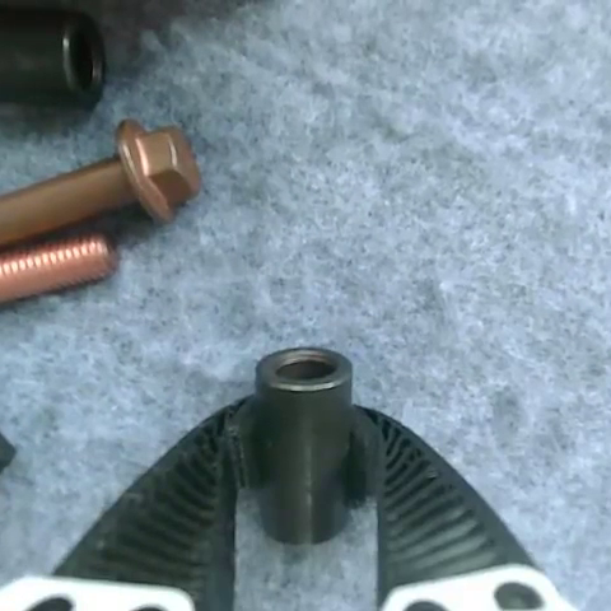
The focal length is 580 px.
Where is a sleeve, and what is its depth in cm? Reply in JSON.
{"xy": [301, 434], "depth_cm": 10.5}
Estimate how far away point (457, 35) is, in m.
0.14
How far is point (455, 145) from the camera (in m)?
0.13
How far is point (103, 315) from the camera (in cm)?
13.4
